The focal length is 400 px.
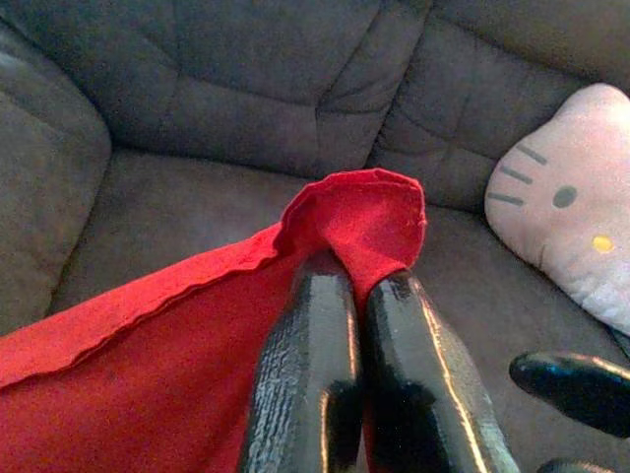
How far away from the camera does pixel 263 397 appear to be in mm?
56

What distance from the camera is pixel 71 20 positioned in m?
0.483

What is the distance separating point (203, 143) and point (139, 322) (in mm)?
533

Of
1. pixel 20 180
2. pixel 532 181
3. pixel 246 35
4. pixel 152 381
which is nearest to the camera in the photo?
pixel 152 381

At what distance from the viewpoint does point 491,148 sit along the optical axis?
29.77 inches

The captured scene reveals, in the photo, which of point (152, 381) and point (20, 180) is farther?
point (20, 180)

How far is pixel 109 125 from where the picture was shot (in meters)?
0.552

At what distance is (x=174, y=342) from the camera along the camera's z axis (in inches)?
3.97

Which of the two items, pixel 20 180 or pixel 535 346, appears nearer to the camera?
pixel 20 180

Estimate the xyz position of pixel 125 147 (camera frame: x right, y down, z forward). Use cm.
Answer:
(-28.1, -12.8, 57.5)

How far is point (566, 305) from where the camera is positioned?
2.297ft

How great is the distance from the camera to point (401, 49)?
0.647m

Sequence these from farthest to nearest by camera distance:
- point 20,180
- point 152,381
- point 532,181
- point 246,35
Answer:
1. point 532,181
2. point 246,35
3. point 20,180
4. point 152,381

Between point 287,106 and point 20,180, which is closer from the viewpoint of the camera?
point 20,180

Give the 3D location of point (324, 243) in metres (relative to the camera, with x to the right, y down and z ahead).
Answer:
(0.001, 0.002, 0.095)

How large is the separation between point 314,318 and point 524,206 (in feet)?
2.487

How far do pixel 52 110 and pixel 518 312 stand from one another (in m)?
0.709

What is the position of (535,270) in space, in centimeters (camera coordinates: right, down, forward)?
(40.5, 6.6, 73.9)

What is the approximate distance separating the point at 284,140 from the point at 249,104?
0.254 ft

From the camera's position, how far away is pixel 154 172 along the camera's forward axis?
1.797 feet

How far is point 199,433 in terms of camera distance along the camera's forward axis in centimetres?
10.2

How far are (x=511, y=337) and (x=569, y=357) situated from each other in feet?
1.548

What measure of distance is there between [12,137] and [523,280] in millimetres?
759
